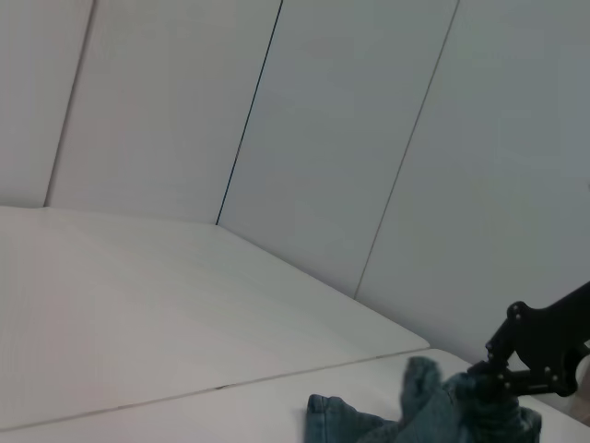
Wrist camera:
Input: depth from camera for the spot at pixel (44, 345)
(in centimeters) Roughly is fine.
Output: 54 cm
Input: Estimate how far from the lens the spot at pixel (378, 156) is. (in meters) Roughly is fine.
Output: 1.05 m
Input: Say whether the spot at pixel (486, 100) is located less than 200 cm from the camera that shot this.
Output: Yep
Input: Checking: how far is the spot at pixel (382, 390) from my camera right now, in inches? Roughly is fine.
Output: 27 in
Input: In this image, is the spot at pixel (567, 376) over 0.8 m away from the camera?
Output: Nope
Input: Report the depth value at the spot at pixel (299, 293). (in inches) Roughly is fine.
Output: 39 in
